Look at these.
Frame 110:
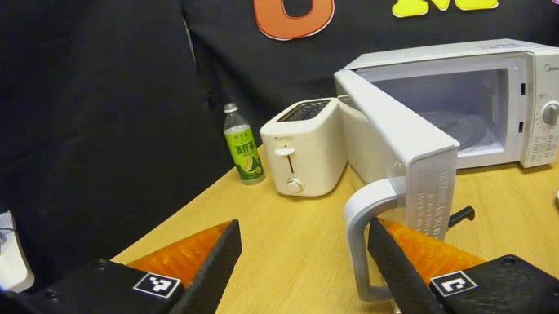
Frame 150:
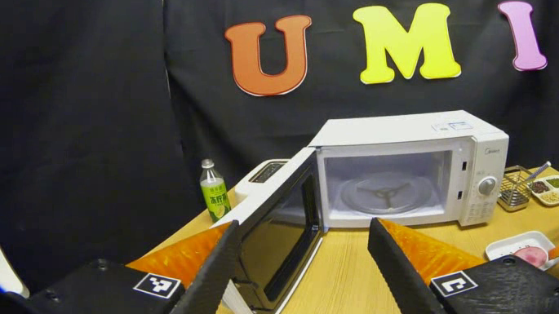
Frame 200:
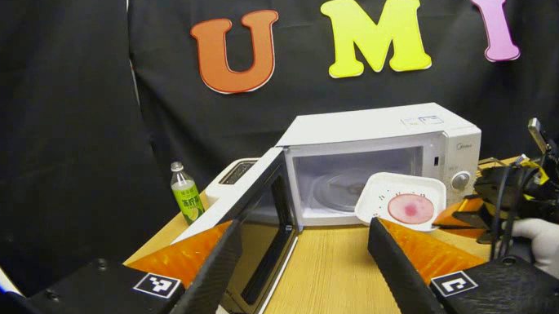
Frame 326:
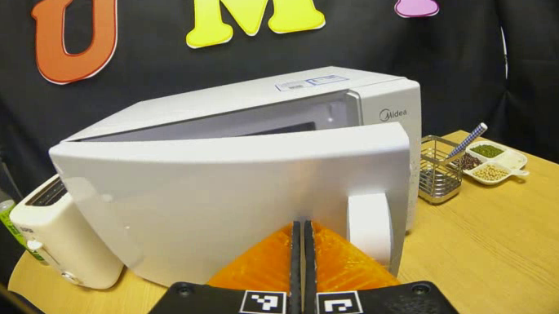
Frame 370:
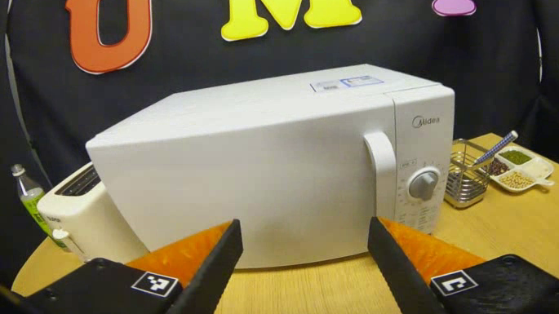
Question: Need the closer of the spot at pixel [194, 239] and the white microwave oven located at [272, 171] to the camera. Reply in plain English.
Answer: The spot at pixel [194, 239].

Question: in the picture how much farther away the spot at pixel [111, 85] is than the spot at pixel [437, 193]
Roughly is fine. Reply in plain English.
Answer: 26cm.

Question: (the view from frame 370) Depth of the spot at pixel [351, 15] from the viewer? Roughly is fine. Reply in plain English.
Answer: Maybe 51cm.

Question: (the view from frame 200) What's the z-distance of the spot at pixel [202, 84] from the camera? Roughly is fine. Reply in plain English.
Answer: The depth is 79cm.

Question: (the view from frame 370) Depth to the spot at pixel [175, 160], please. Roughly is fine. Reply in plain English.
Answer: 23cm.

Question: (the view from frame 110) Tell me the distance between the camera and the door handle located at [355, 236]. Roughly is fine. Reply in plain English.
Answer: It's about 16cm away.

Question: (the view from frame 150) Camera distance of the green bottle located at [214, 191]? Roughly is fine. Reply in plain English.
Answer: It's 59cm away.

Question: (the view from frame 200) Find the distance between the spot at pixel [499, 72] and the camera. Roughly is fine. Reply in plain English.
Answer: The depth is 59cm.

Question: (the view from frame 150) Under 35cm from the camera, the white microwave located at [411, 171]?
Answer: Nope

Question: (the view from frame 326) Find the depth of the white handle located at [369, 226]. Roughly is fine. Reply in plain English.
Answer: About 12cm from the camera.

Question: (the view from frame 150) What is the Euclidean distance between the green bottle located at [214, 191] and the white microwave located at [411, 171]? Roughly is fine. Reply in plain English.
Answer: It's about 49cm.

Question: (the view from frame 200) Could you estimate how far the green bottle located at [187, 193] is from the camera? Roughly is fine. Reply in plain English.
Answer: Depth: 57cm.

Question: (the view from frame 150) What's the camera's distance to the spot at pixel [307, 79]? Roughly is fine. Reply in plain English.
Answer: Somewhere near 78cm.

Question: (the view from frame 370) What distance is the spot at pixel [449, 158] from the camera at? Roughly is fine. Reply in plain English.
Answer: Estimated at 24cm.

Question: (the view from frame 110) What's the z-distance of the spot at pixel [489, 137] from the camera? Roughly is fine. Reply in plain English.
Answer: 37cm from the camera.

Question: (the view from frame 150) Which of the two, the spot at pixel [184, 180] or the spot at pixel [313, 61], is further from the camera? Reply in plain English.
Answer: Looks like the spot at pixel [184, 180].

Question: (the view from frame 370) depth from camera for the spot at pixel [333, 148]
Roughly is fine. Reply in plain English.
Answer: I'd say 23cm.

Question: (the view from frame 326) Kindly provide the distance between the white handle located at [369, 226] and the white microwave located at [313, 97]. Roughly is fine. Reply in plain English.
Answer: Just about 14cm.

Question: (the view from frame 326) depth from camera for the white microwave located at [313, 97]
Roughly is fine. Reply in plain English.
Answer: It's 22cm away.

